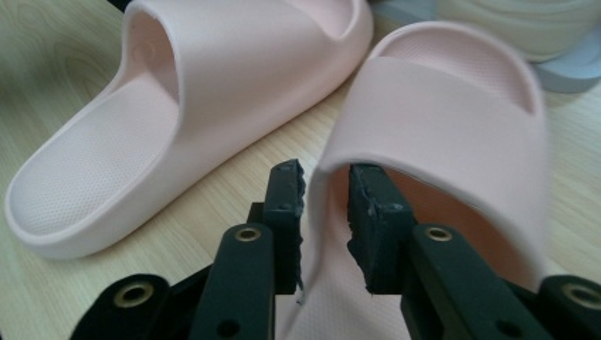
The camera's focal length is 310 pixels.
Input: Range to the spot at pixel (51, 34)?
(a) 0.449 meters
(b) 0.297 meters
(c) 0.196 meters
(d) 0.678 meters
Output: (b)
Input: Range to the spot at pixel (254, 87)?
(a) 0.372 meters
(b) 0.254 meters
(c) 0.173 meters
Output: (c)
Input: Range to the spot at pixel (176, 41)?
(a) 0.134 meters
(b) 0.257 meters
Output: (a)
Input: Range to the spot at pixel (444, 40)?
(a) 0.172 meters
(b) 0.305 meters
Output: (a)
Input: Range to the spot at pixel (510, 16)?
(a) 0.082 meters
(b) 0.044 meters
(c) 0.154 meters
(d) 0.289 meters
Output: (c)
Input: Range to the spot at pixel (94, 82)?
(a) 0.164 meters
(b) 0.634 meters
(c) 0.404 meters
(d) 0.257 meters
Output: (d)
